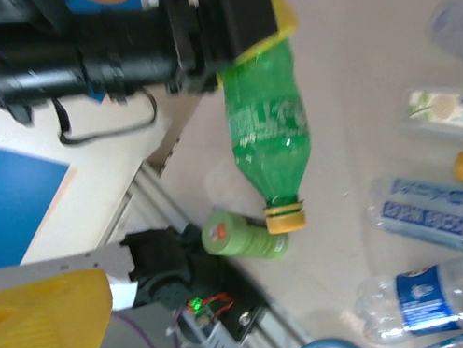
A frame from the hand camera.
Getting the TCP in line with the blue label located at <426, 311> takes 11.7cm right and 18.6cm down.
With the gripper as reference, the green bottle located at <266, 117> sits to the left.
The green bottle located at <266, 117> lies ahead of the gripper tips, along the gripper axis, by 17.9cm.
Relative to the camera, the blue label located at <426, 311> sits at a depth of 31.2cm.
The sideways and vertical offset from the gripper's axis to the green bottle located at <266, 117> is 1.8cm left and 2.1cm down.
